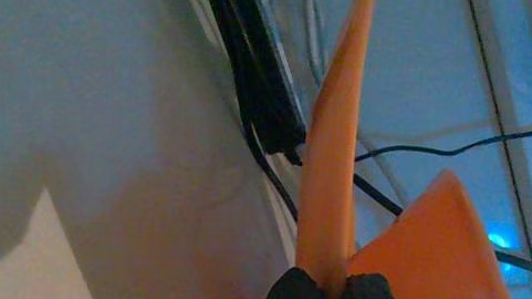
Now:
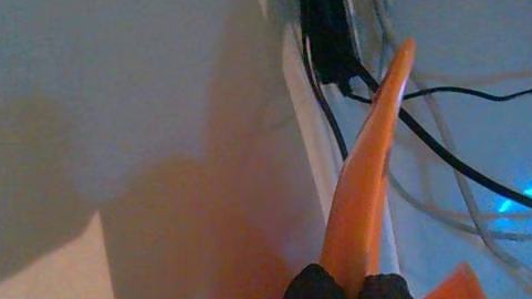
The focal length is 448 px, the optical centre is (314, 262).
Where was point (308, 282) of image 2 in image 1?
on the gripper
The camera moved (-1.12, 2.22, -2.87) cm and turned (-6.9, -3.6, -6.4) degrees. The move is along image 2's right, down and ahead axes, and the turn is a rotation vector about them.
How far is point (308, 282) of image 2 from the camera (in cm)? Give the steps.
Same point in image 1: it moves with the camera, so can't triangulate
Depth by eye ≈ 8.8 cm
